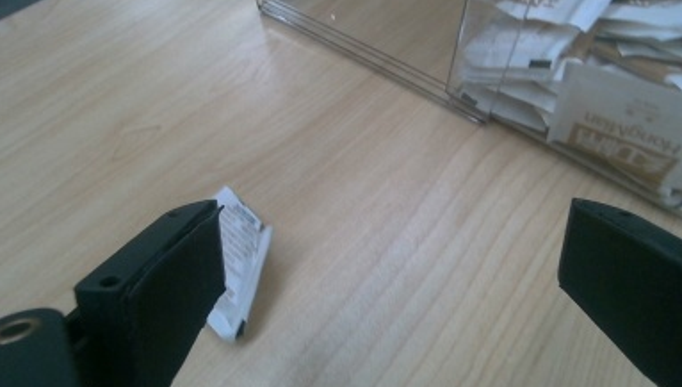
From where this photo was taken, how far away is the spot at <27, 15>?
29.7cm.
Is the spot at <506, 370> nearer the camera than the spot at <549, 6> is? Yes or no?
Yes.
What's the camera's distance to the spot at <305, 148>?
21.4cm.
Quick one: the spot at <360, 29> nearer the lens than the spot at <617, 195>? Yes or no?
No.
